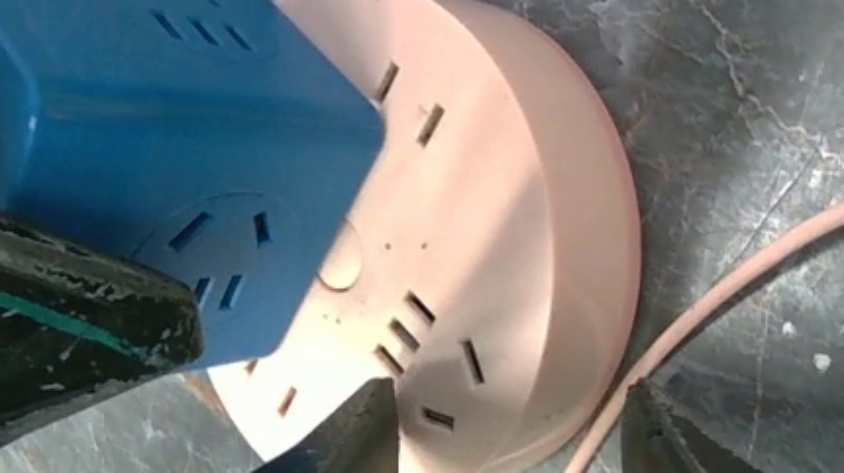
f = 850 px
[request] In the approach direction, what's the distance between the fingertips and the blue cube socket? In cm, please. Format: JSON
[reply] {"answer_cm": 1.0}
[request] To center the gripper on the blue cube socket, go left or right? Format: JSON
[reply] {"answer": "left"}
